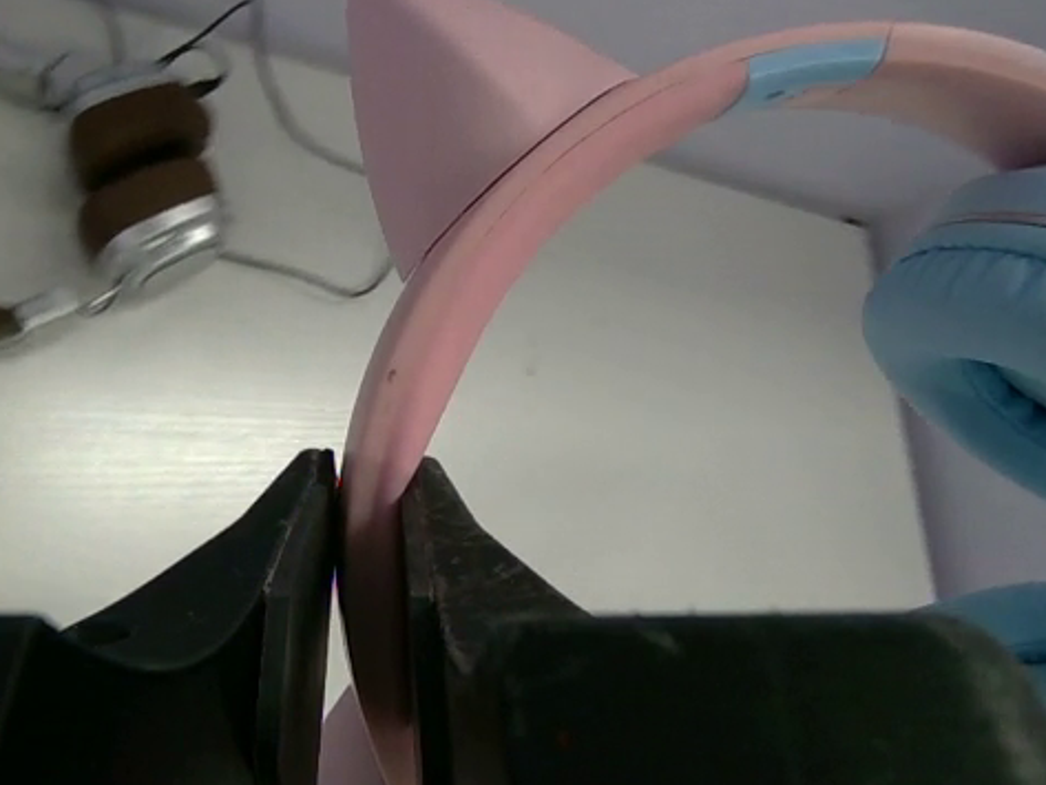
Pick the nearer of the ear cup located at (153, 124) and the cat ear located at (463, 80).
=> the cat ear
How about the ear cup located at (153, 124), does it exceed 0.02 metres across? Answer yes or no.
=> yes
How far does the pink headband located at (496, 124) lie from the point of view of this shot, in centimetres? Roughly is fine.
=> around 13 centimetres
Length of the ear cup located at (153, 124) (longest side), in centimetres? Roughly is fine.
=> around 7 centimetres
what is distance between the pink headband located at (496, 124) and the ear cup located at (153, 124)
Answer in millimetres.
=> around 332 millimetres
